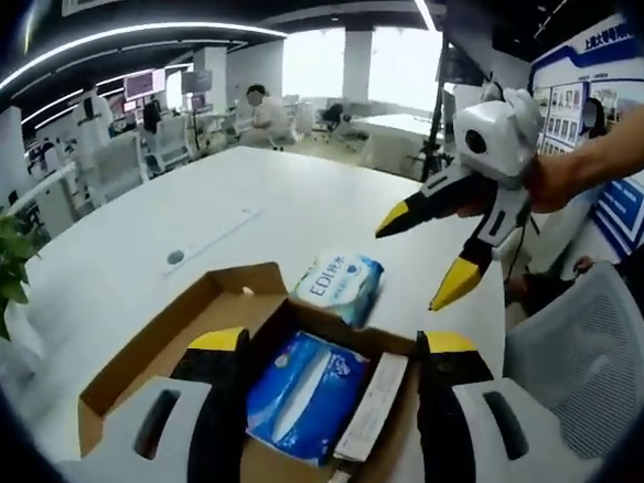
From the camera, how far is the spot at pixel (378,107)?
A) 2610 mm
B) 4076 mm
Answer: B)
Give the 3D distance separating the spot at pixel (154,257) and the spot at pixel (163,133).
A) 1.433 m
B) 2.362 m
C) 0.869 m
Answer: B)
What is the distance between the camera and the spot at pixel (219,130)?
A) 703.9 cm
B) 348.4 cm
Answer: B)
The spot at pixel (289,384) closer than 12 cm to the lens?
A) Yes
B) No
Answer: B)
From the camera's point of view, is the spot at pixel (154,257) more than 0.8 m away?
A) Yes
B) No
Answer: B)
